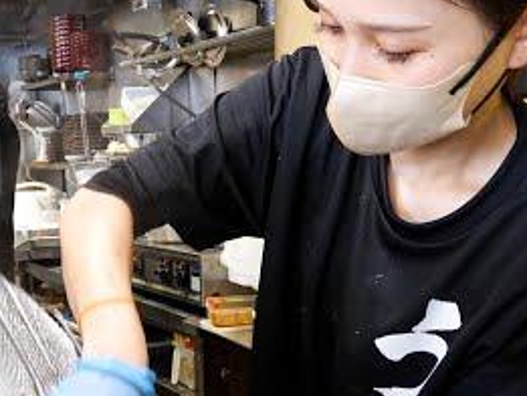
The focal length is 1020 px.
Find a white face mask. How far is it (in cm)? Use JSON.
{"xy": [400, 108], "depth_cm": 97.7}
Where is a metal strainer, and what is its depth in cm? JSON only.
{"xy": [15, 380], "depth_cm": 97.4}
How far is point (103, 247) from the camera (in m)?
1.052
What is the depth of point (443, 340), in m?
1.049
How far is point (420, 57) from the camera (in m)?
0.951
